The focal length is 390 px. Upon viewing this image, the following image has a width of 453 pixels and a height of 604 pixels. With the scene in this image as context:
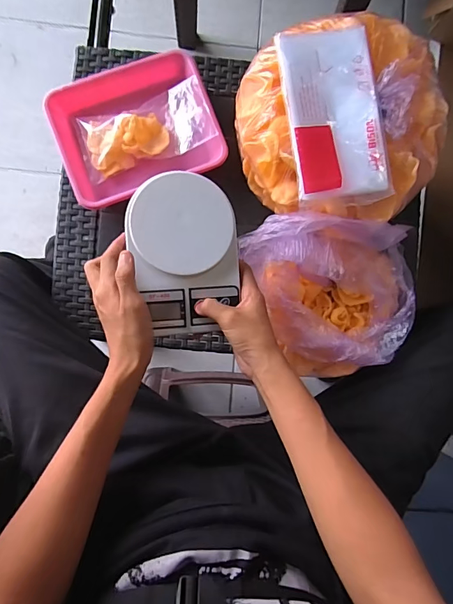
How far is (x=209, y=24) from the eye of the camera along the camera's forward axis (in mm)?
1045

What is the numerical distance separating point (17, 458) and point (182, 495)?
0.201 meters

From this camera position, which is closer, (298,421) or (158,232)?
(298,421)

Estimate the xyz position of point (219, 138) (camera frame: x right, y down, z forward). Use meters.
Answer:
(-0.010, -0.232, 0.555)

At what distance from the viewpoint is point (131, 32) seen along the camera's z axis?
1.035 meters

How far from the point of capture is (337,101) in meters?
0.467

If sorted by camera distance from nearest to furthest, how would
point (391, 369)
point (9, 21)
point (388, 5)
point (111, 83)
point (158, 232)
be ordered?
point (158, 232), point (391, 369), point (111, 83), point (9, 21), point (388, 5)

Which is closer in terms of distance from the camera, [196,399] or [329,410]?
[329,410]

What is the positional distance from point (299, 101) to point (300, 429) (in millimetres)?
371

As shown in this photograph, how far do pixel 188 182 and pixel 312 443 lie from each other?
0.304 metres

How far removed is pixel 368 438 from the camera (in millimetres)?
470

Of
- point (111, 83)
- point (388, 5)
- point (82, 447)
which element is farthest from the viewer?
point (388, 5)

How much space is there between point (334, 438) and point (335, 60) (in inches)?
17.09

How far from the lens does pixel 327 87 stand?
0.467 metres

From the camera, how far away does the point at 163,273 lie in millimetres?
441

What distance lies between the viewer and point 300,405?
399 millimetres

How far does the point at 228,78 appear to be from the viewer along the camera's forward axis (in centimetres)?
59.9

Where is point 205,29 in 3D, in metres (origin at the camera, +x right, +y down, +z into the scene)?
(-0.057, -0.731, 1.045)

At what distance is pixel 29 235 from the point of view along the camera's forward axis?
102.0 cm

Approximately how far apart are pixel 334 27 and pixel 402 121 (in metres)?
0.153

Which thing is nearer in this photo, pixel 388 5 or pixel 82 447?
pixel 82 447

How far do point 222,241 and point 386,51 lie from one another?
1.062 feet

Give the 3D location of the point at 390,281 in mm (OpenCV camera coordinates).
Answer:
(224, -28, 533)
